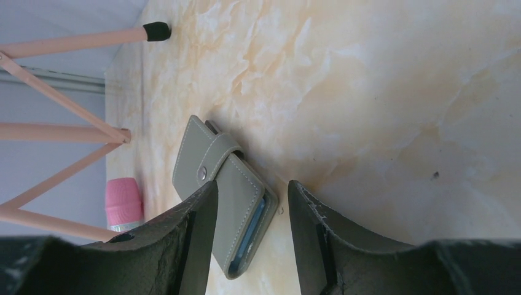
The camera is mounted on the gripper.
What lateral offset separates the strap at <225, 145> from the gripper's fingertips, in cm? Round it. left: 2 cm
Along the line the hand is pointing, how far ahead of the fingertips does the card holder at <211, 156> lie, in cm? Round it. 4 cm
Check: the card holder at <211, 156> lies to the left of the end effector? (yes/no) yes
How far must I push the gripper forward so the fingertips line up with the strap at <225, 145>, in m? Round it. 0.04 m
